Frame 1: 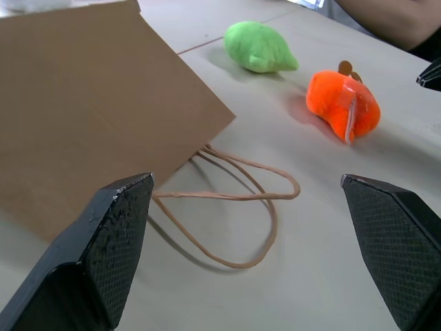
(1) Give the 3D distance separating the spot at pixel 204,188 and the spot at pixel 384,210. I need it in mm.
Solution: It's about 150 mm.
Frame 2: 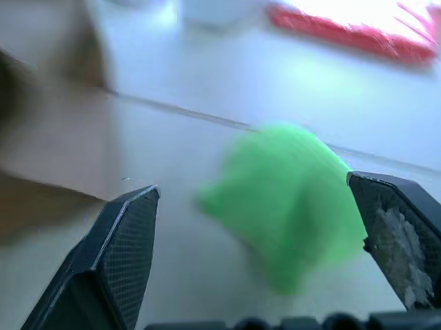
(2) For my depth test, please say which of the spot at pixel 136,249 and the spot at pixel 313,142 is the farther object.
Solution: Probably the spot at pixel 313,142.
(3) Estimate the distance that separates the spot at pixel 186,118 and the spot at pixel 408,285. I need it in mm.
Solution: Just about 158 mm.
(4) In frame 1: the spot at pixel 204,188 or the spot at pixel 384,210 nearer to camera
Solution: It's the spot at pixel 384,210.
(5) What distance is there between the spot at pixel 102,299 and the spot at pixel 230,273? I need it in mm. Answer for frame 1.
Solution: About 120 mm apart.
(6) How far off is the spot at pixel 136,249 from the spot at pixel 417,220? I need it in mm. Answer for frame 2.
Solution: Looks like 72 mm.
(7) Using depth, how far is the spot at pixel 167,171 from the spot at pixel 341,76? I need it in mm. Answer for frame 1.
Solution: roughly 226 mm
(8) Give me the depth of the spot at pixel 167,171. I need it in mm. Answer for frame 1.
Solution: It's 207 mm away.
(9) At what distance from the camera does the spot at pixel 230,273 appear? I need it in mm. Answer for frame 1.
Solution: The spot at pixel 230,273 sits about 171 mm away.
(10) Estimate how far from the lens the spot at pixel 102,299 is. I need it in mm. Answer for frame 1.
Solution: The camera is 62 mm from the spot at pixel 102,299.
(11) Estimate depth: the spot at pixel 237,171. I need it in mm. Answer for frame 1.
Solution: Looks like 233 mm.
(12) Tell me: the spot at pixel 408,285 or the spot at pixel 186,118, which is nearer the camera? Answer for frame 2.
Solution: The spot at pixel 408,285 is closer to the camera.
